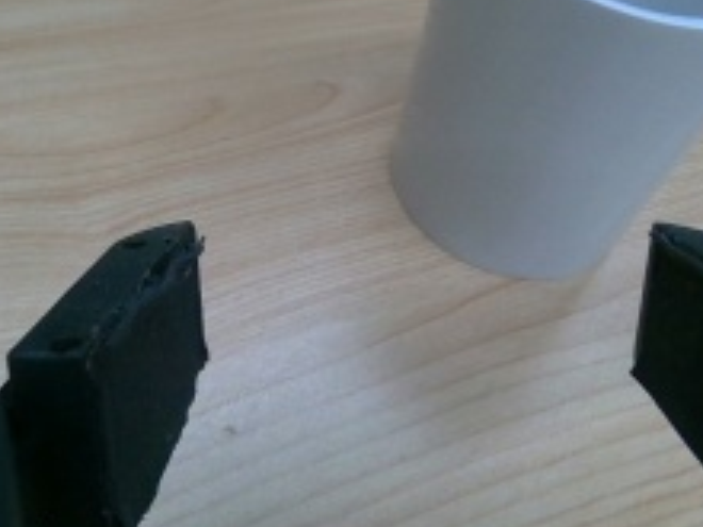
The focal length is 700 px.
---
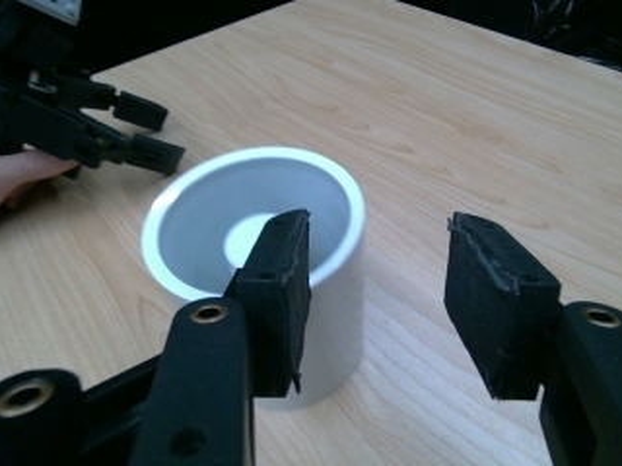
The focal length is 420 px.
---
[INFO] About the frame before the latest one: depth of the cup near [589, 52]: 0.148 m
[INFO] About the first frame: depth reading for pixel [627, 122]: 0.161 m
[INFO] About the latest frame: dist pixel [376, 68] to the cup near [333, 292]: 0.349 m
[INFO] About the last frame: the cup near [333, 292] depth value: 0.152 m
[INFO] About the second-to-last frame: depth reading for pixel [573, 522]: 0.176 m
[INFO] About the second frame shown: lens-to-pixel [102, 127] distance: 0.298 m
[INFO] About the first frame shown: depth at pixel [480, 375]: 0.195 m
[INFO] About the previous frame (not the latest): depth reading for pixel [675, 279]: 0.091 m
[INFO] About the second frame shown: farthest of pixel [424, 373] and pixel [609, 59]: pixel [609, 59]
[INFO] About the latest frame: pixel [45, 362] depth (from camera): 0.243 m
